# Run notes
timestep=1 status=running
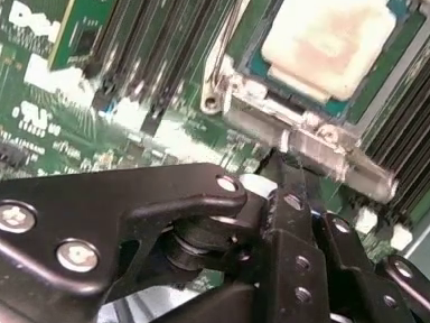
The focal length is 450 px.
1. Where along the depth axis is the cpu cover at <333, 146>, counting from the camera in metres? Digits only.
0.191
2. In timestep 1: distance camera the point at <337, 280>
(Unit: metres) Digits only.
0.100
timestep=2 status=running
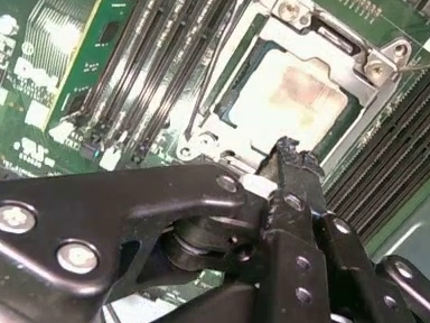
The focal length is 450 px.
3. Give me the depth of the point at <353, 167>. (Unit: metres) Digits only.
0.217
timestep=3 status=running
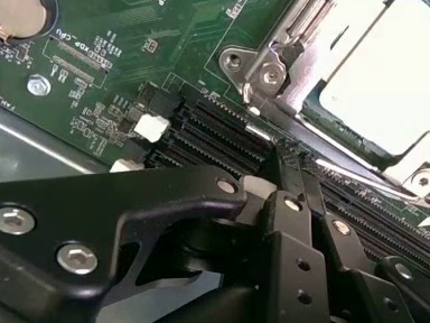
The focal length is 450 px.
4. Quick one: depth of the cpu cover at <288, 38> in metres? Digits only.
0.141
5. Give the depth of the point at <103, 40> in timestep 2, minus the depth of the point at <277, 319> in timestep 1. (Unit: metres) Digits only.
0.115
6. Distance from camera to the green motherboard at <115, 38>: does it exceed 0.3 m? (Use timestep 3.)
no
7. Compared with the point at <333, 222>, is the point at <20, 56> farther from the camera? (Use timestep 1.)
yes
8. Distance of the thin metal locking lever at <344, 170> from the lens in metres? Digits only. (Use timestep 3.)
0.166
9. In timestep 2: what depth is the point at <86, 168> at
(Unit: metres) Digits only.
0.232
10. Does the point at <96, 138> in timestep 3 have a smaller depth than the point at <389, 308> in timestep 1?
no
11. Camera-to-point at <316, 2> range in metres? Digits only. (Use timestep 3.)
0.134
